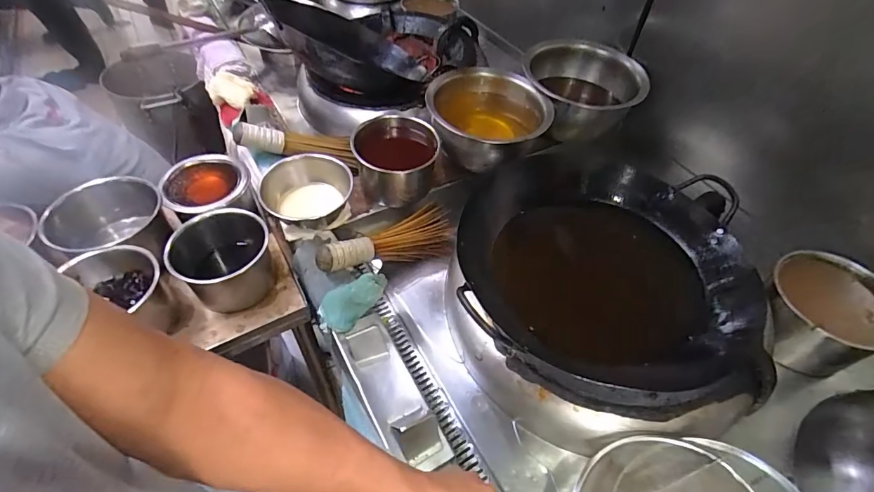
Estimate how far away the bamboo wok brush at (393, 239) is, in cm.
80.5
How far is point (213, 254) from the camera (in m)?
0.679
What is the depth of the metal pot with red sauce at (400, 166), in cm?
87.8
